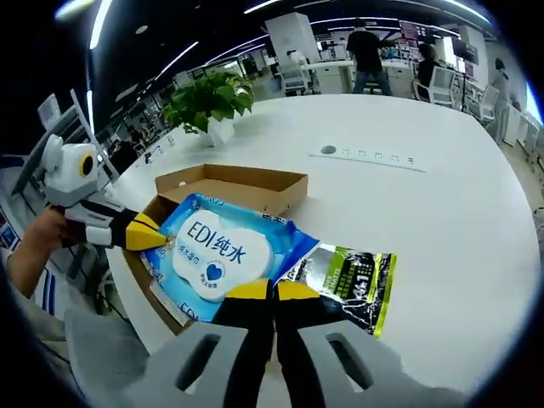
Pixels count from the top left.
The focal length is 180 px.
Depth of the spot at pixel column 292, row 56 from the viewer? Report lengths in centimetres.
Roughly 364 cm.

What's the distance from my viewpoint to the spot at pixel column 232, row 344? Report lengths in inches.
Estimated at 2 in.

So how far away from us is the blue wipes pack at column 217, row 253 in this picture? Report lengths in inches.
Roughly 6 in from the viewpoint.

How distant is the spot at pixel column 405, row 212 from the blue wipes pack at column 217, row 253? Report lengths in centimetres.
It's about 29 cm.

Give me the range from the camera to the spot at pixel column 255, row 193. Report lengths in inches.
Its depth is about 13 in.

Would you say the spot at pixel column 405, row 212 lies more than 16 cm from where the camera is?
Yep

